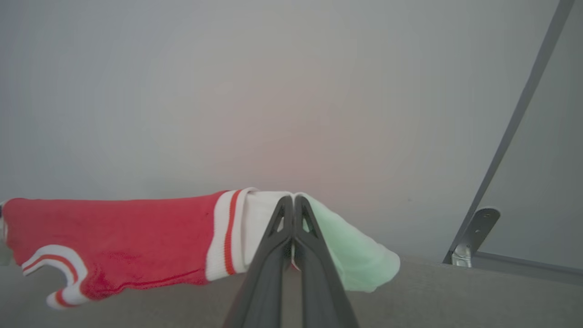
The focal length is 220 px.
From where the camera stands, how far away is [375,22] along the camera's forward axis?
0.901 ft

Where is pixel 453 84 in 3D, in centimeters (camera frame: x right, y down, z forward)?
(22.0, -10.5, 29.6)

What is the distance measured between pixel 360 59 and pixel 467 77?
0.141m

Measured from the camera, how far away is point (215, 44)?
13.08 inches

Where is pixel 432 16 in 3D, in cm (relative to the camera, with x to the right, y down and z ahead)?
(16.8, -17.3, 25.8)

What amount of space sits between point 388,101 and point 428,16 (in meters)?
0.111

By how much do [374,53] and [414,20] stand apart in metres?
0.056

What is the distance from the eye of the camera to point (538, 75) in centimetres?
26.9

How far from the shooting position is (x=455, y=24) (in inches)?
10.10

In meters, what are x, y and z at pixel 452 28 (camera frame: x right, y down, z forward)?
(0.194, -0.160, 0.259)

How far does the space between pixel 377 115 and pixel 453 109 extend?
10.2 centimetres

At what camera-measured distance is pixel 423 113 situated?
32.8 centimetres

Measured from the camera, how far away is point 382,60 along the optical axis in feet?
0.981

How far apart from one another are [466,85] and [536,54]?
0.262ft

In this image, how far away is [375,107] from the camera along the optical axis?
339mm

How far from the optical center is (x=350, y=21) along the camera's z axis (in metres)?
0.280

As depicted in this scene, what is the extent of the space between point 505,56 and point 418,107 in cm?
11.3

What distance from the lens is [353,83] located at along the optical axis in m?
0.325
